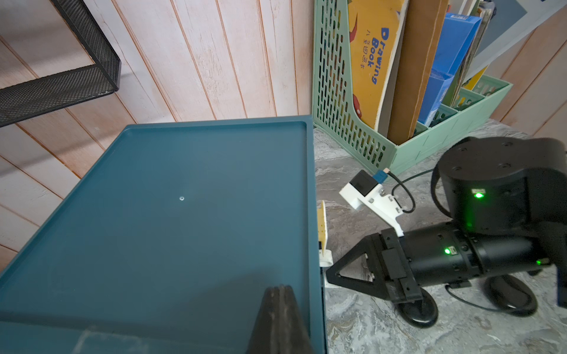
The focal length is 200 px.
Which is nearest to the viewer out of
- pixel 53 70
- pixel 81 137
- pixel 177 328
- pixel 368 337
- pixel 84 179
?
pixel 177 328

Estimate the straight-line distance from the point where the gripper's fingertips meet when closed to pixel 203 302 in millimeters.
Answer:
41

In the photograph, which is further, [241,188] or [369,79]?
[369,79]

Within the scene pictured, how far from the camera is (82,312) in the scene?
107 millimetres

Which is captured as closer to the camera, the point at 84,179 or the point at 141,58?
the point at 84,179

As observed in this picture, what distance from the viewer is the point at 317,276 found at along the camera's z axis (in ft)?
0.335

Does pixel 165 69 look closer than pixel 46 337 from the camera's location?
No

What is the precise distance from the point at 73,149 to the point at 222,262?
0.414m

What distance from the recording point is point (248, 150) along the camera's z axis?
0.561 feet

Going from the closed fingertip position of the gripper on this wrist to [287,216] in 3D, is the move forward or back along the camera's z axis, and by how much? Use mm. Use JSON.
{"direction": "forward", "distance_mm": 32}

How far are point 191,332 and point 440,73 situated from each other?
43.8cm

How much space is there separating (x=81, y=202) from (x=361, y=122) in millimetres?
408

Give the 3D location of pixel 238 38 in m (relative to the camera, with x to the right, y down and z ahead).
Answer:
(-0.074, -0.248, 0.369)

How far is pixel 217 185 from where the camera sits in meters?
0.151

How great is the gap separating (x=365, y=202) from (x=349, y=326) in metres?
0.161

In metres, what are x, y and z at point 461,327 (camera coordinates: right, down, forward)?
(0.236, 0.176, 0.255)

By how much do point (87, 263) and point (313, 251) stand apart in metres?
0.141

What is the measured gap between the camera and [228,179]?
0.154 metres

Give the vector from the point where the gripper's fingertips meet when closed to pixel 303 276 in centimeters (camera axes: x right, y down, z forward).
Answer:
(1.3, -0.3, 1.0)

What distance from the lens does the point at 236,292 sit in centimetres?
10.5

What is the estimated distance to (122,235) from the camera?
0.135 metres

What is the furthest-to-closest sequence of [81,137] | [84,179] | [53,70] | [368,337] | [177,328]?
1. [81,137]
2. [53,70]
3. [368,337]
4. [84,179]
5. [177,328]

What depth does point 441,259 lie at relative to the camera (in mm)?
194

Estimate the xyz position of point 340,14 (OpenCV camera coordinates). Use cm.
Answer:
(10.3, -25.8, 32.8)

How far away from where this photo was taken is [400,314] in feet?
0.858

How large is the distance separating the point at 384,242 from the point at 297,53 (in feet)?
1.322

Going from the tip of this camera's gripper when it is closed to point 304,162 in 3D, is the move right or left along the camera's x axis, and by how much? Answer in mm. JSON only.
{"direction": "right", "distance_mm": 20}
